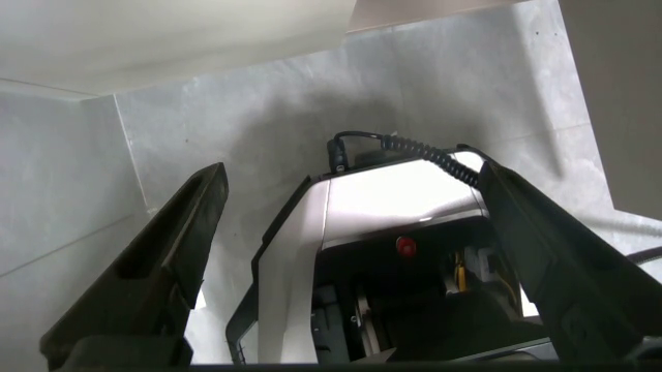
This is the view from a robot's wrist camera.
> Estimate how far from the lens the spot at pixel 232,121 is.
Roughly 25.8 in from the viewpoint.
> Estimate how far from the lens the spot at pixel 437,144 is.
Roughly 27.1 in from the viewpoint.
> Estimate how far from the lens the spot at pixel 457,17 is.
Roughly 25.1 in from the viewpoint.
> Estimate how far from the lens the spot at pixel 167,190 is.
Roughly 26.7 in from the viewpoint.
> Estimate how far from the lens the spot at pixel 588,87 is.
Roughly 21.7 in from the viewpoint.
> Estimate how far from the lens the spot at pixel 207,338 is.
Roughly 30.1 in from the viewpoint.
